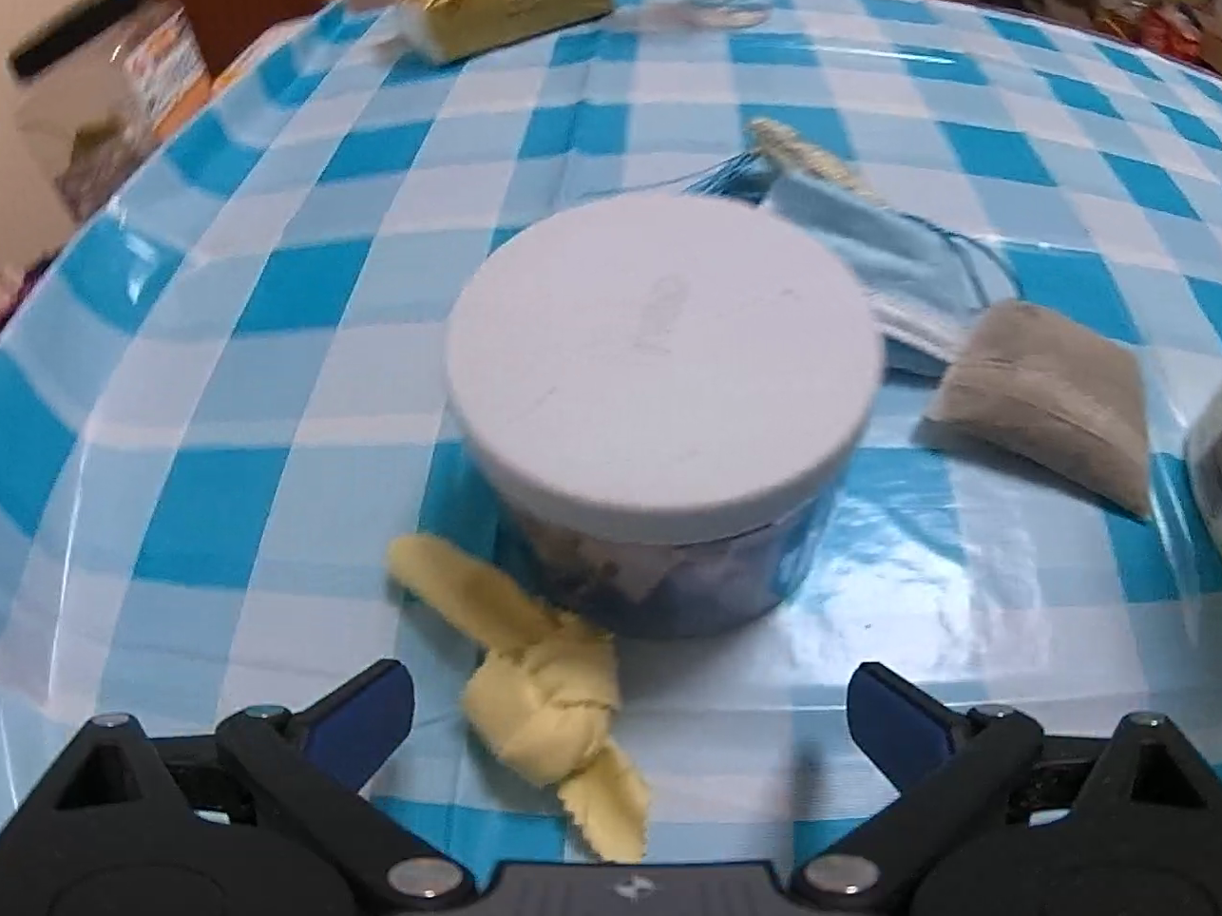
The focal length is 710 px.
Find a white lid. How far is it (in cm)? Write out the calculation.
Position in the image: (665, 370)
Endpoints: (448, 369), (881, 369)
Size in the image = 881 − 448 = 433 px
Actual size ≈ 9.3 cm
Distance from the camera = focal length × actual size / size in the image = 710 × 9.3 / 433 = 15.2 cm
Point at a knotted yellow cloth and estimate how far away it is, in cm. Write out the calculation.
Position in the image: (544, 696)
Endpoints: (471, 724), (613, 648)
Size in the image = √((613 − 471)² + (724 − 648)²) = 161 px
Actual size ≈ 3.9 cm
Distance from the camera = focal length × actual size / size in the image = 710 × 3.9 / 161 = 17.2 cm
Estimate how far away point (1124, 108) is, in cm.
35.7
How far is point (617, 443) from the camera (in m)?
0.14
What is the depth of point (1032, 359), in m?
0.20
